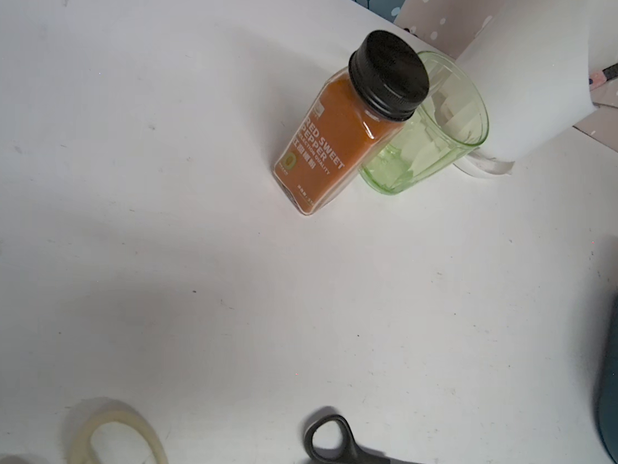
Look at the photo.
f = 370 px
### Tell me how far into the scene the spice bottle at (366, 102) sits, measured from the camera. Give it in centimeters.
19.0

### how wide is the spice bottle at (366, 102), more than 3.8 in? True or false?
False

